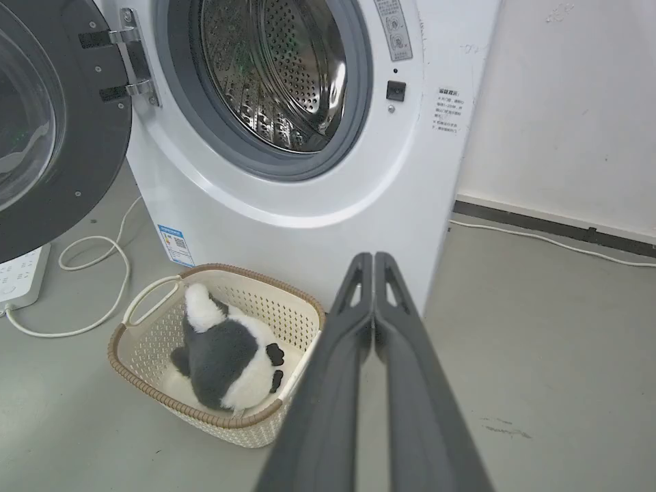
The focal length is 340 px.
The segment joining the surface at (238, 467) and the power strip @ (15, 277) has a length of 71.4 cm.
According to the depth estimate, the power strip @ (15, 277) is 83.8 cm from the camera.
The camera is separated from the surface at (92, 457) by 55.0 cm.
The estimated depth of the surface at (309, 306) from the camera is 59.0 cm.
